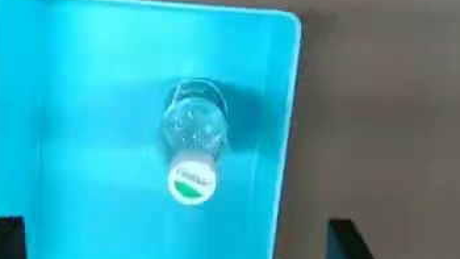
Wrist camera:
<question>Range to the lid at pixel (193, 179)?</question>
<answer>12.7 in</answer>
